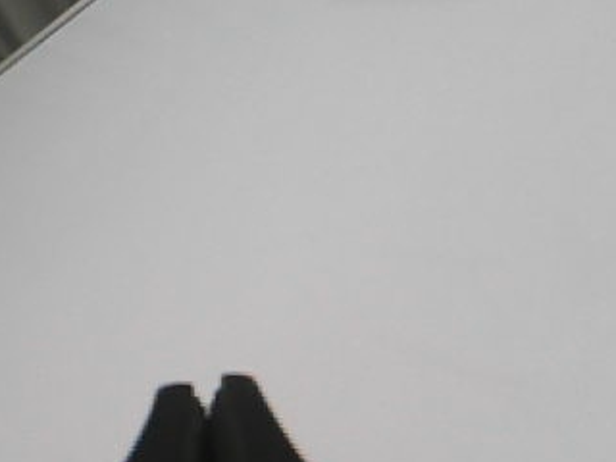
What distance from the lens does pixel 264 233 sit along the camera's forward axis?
1.750 feet

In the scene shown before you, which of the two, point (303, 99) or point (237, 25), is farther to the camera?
point (237, 25)

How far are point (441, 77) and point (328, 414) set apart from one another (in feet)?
0.662

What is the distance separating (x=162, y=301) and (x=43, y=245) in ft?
0.601

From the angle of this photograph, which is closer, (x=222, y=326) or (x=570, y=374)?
(x=570, y=374)

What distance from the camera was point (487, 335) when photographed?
393 mm

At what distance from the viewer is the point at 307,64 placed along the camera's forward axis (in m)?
0.624

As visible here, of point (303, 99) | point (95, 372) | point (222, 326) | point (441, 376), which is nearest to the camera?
point (441, 376)

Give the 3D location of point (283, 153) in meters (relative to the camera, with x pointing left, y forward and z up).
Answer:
(0.015, 0.574, 0.048)

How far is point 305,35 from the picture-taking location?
650 mm

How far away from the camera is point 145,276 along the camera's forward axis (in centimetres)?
58.3

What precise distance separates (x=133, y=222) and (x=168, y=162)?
52 mm

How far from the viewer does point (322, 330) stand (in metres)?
0.459

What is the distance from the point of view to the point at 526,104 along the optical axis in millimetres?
466

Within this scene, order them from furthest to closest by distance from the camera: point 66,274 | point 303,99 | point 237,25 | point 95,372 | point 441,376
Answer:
point 237,25, point 66,274, point 303,99, point 95,372, point 441,376

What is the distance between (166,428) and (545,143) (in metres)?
0.367

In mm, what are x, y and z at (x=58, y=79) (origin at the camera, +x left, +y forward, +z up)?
(247, 912, 150)

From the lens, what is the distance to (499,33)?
20.26 inches

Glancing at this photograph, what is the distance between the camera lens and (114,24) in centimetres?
91.5

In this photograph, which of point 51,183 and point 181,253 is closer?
point 181,253

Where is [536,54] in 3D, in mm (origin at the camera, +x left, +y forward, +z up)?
(-113, 485, 89)

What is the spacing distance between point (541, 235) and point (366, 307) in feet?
0.288

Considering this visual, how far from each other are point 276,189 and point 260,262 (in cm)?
5.5
